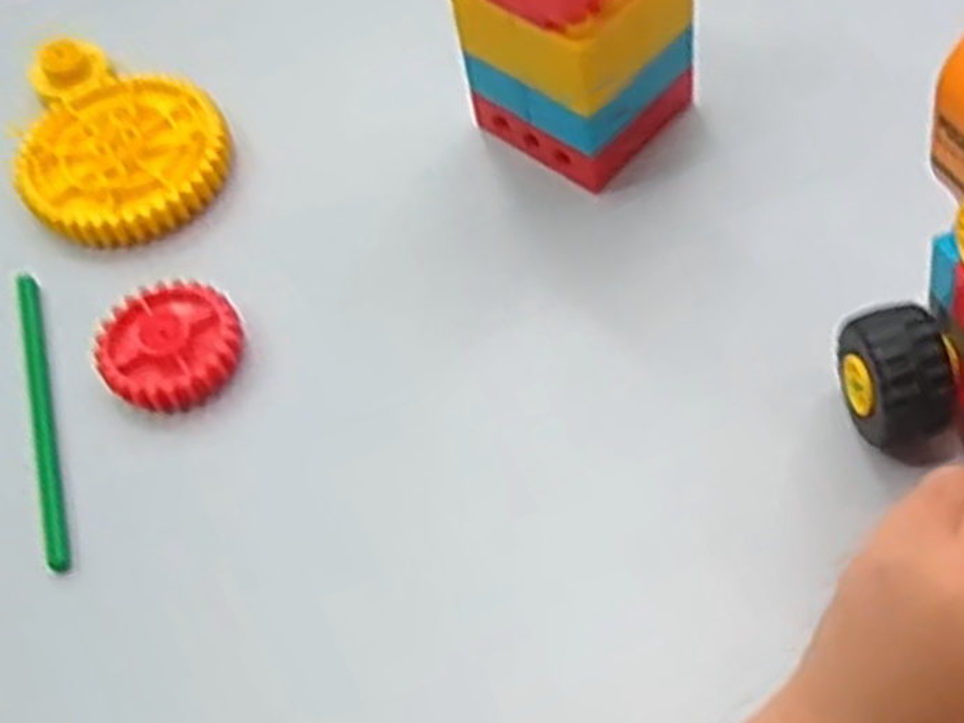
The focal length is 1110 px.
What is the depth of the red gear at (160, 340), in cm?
40.1
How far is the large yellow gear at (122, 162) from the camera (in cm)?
44.3
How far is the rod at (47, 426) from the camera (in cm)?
39.4
